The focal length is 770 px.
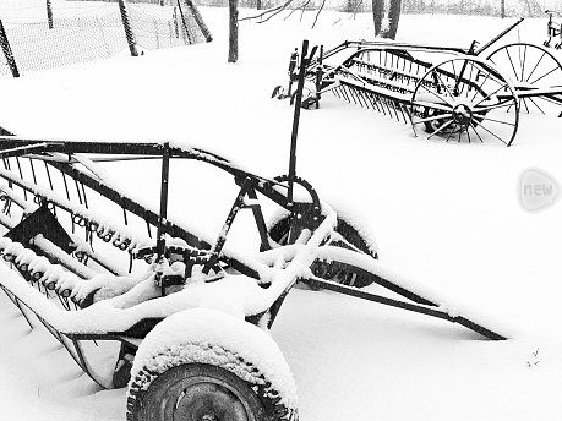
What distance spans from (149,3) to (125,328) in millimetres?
27574

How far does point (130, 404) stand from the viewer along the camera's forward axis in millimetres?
3001

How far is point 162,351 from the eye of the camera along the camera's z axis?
2.93 meters

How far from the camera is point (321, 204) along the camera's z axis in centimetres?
435

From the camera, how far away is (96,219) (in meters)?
4.41

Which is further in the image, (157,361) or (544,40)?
(544,40)

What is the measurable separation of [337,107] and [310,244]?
6.77m

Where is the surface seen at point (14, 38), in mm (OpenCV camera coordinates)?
(-6108, -3940, 17627)

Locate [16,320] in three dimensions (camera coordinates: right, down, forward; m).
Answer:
(-1.44, 0.60, 4.24)

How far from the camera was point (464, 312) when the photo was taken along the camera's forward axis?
3.89 metres

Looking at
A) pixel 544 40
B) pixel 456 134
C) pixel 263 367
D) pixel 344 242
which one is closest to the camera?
pixel 263 367

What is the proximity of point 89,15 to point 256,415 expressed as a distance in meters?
21.3

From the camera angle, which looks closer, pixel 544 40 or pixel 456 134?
pixel 456 134

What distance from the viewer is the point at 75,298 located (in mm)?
3723

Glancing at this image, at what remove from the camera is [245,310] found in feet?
10.5

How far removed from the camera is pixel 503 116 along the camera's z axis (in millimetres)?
9414

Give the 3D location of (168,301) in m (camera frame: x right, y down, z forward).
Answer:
(-0.47, 0.38, 3.24)

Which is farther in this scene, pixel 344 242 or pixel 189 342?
pixel 344 242

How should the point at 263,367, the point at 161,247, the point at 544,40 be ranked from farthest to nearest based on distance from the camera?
the point at 544,40 → the point at 161,247 → the point at 263,367

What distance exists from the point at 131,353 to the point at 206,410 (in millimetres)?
747

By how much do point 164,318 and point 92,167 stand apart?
1348mm

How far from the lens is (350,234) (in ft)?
15.0

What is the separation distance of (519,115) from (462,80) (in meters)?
0.96
